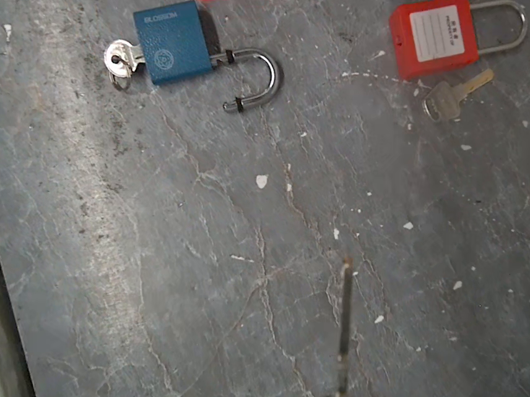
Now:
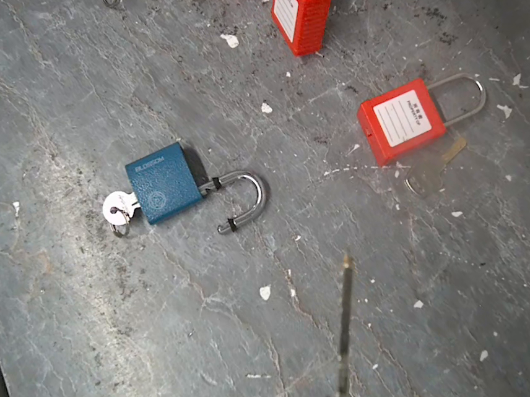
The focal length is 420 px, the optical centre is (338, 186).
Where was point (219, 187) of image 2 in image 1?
[231, 62]
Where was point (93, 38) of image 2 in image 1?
out of view
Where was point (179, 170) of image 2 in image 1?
[192, 32]
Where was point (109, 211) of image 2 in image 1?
[110, 60]
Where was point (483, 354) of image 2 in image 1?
[457, 284]
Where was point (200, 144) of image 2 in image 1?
[217, 9]
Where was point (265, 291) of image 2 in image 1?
[262, 180]
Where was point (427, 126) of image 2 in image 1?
[460, 49]
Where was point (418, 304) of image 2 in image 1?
[408, 225]
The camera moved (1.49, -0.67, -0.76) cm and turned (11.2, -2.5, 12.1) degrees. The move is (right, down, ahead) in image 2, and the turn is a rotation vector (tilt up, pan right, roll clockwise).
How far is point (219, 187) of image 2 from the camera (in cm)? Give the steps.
In image 1: (231, 62)
Lens distortion: small, but non-square pixels can throw off triangulation
Estimated depth ≈ 26.0 cm
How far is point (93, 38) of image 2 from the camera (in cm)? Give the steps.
In image 1: out of view, so can't triangulate
Estimated depth ≈ 27.8 cm
